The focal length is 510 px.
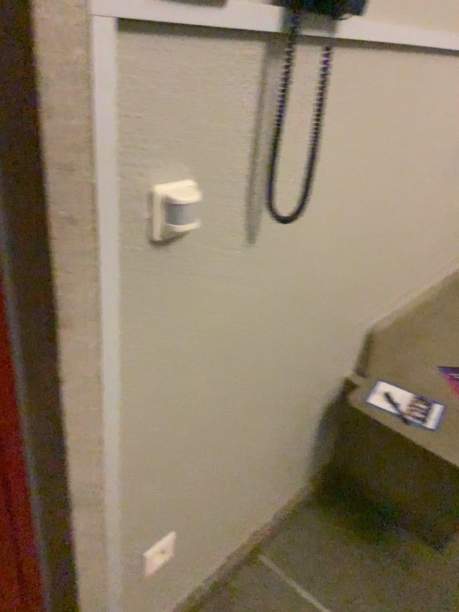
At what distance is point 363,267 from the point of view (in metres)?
1.39

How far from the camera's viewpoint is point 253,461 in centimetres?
135

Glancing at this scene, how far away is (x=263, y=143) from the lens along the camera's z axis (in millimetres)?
870

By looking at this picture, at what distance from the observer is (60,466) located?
2.60 feet

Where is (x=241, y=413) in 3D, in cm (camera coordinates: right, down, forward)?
(3, 27, 119)

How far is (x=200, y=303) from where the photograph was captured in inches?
35.9

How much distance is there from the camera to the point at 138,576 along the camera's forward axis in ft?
3.67

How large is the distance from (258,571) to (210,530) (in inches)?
11.4

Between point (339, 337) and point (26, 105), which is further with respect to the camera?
point (339, 337)

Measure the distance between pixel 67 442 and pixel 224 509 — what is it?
2.32 feet

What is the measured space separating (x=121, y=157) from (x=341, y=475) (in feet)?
4.89

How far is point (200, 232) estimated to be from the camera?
84 cm

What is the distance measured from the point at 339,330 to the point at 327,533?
69 centimetres

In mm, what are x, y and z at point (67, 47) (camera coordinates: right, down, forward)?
(-168, -261, 527)

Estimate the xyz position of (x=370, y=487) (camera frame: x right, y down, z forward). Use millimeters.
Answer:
(484, 642, 1732)

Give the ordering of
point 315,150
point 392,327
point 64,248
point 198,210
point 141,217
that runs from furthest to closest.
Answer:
point 392,327 > point 315,150 > point 198,210 > point 141,217 > point 64,248

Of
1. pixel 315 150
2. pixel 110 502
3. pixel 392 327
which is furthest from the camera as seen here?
pixel 392 327

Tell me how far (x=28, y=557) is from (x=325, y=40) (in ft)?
3.39

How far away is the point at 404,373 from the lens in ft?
5.42

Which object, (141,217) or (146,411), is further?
(146,411)

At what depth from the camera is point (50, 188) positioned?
0.58 m

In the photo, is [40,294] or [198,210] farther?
[198,210]

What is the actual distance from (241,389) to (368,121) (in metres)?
0.65
